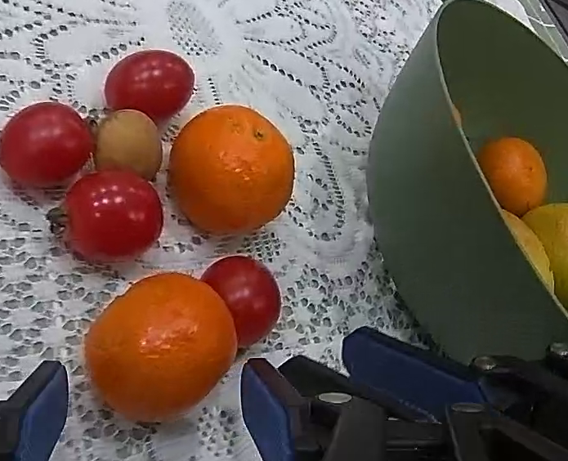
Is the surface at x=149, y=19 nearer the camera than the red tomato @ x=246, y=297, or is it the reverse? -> the red tomato @ x=246, y=297
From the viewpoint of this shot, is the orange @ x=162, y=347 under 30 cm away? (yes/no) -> yes
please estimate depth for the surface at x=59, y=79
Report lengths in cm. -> 22.1 cm
